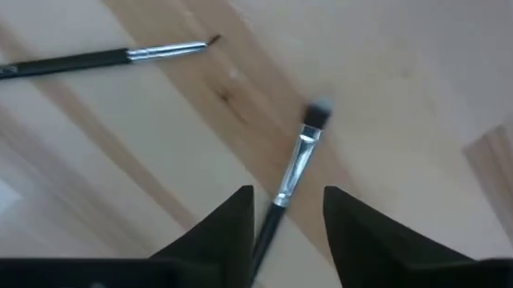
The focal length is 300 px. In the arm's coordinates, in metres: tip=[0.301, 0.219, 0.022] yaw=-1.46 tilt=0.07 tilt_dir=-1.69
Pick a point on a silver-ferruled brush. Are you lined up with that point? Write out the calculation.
Silver-ferruled brush: pixel (299, 158)
Where the gripper would land: (280, 162)
Offset right in the picture ≈ 0.009 m
Offset up in the picture ≈ 0.002 m
Picture right, in the arm's axes = (cos(yaw), sin(yaw)) = (cos(-1.46), sin(-1.46)) = (0.111, -0.994)
Picture up, in the arm's axes = (-sin(yaw), cos(yaw)) = (0.994, 0.111)
Move = offset right * picture right + offset up * picture up = 0.009 * (0.111, -0.994) + 0.002 * (0.994, 0.111) = (0.003, -0.009) m
Target = tip + move = (0.301, 0.219) + (0.003, -0.009) = (0.304, 0.210) m
Distance to move = sqrt(0.003^2 + (-0.009)^2) = 0.009 m
Lined up (within 0.02 m)? 0.009 < 0.02, so yes
